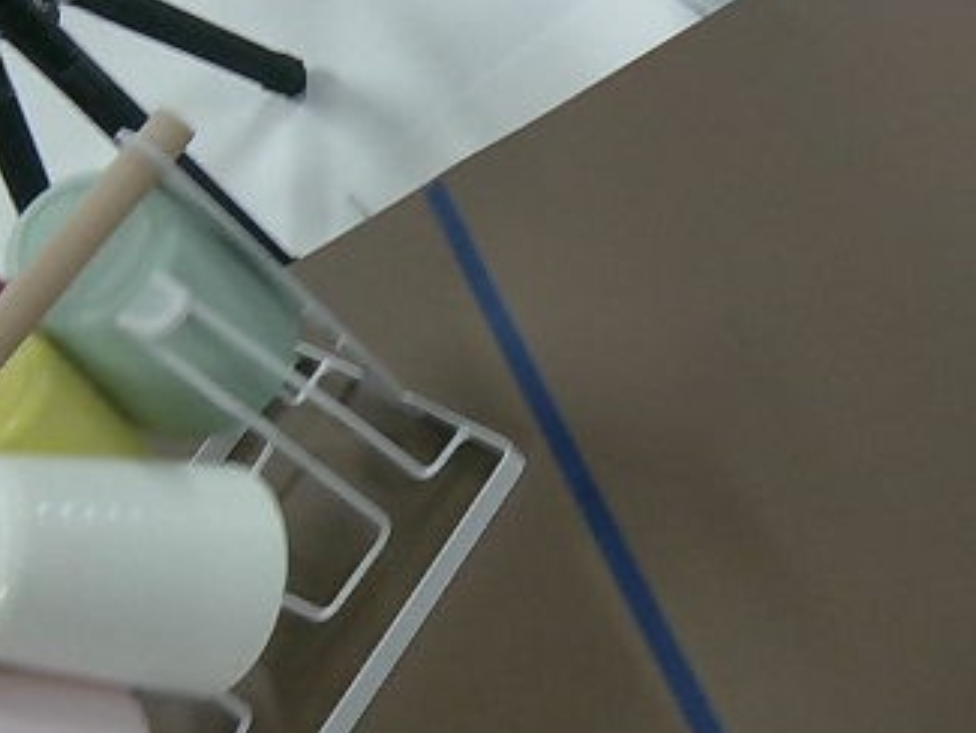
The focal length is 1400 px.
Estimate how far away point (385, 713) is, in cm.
45.4
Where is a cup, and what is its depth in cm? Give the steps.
Location: (139, 572)
Edges: (93, 676), (107, 461)
Span in the image = √((107 − 93)² + (676 − 461)²) = 215 px
True span ≈ 5.5 cm
Distance from the camera = focal length × true span ÷ span in the image = 1400 × 5.5 ÷ 215 = 35.8 cm
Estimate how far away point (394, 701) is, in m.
0.454
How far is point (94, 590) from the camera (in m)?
0.347
